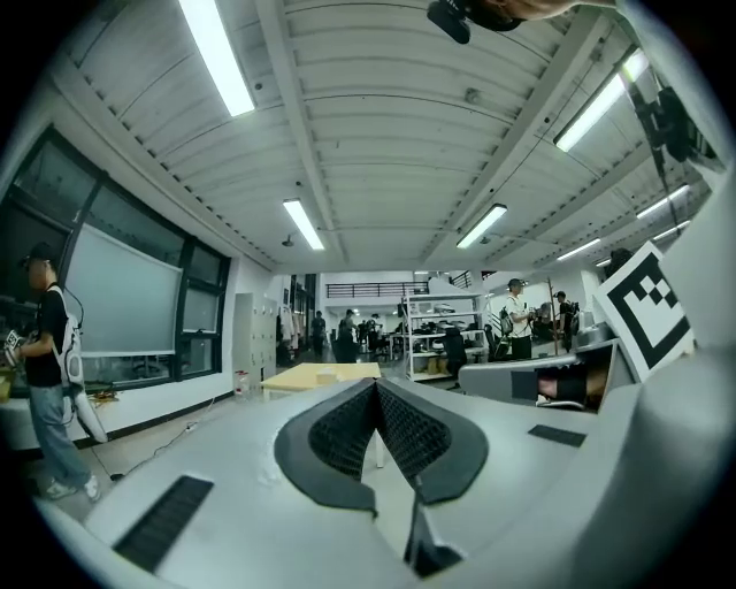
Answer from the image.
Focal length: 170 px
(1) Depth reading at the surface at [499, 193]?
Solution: Around 6.1 feet.
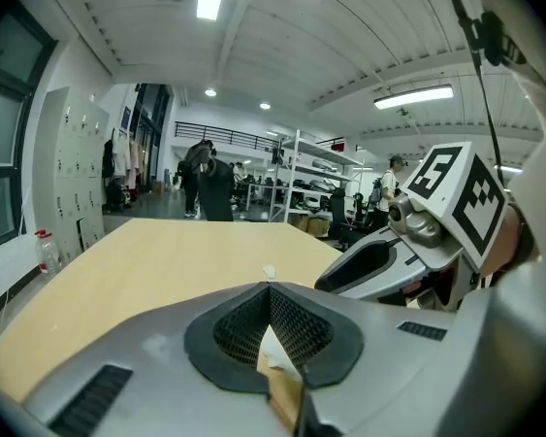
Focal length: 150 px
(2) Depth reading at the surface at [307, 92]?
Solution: Around 6.9 feet.
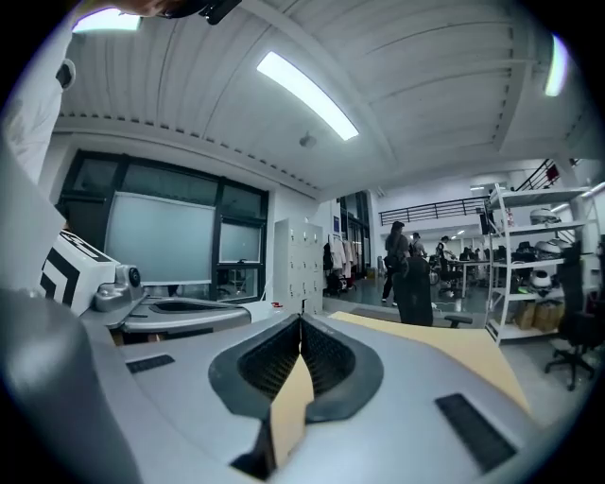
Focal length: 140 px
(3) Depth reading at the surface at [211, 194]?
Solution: Around 6.9 feet.
